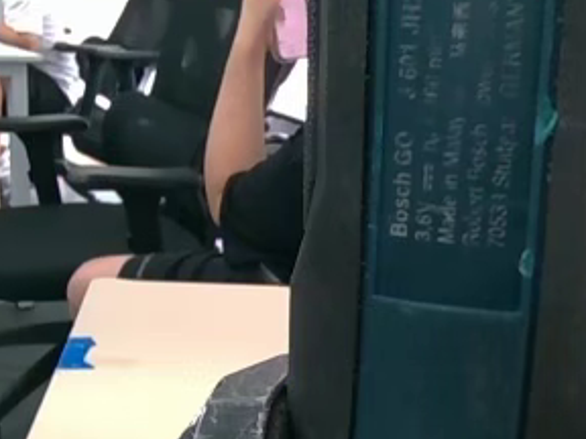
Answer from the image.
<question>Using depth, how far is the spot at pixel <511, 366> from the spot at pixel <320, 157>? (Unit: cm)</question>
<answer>2.3 cm</answer>
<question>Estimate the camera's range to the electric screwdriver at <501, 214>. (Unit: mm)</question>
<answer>60 mm</answer>
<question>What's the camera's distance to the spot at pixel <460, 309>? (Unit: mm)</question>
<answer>62 mm</answer>
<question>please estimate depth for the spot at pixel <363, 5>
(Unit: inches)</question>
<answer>2.4 in</answer>
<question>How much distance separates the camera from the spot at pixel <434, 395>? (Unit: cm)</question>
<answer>6.4 cm</answer>
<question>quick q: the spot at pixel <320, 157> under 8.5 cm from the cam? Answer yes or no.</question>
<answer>Yes</answer>
